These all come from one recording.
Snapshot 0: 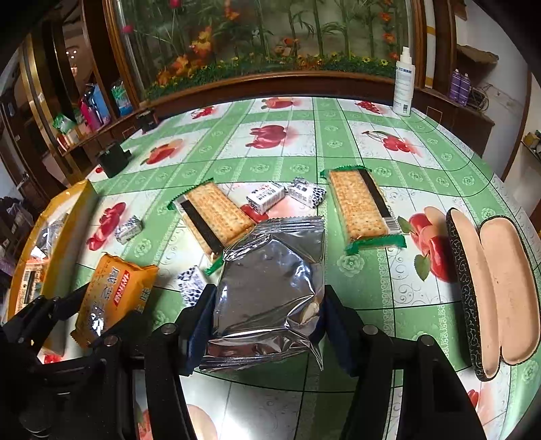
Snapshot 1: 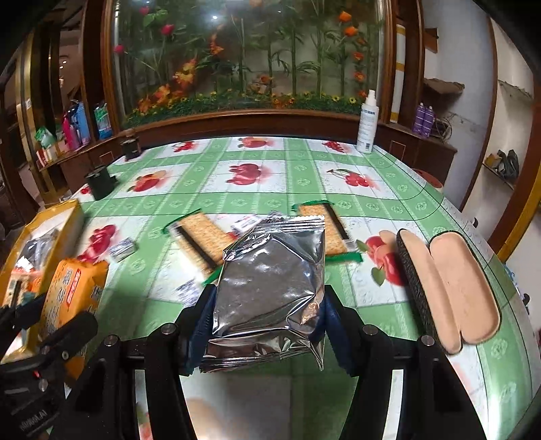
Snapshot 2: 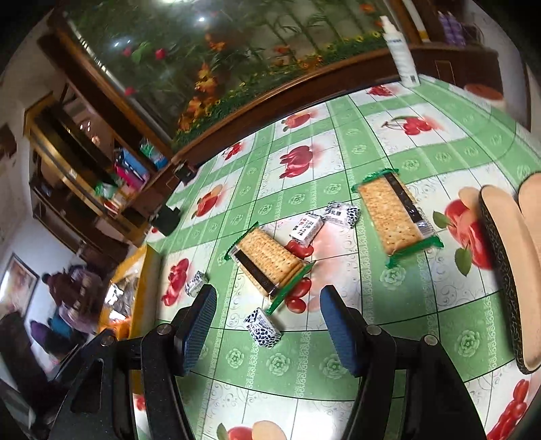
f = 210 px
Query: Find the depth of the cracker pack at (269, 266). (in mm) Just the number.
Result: 198
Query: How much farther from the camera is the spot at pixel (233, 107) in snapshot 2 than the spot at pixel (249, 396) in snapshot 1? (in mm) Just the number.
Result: 968
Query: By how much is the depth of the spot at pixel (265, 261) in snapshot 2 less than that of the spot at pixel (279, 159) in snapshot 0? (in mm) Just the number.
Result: 54
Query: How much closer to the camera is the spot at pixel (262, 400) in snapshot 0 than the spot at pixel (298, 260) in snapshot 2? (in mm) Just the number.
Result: 87
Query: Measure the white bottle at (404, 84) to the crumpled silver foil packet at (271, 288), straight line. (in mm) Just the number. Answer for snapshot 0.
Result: 497
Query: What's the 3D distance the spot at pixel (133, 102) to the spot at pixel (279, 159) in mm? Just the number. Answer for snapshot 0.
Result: 1416
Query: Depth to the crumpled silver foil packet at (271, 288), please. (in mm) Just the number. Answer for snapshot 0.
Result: 106
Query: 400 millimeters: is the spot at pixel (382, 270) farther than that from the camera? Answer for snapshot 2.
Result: No.
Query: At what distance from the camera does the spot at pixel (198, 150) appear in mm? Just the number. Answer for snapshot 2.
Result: 1280
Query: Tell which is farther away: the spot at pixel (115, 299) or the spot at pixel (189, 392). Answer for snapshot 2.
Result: spot at pixel (115, 299)
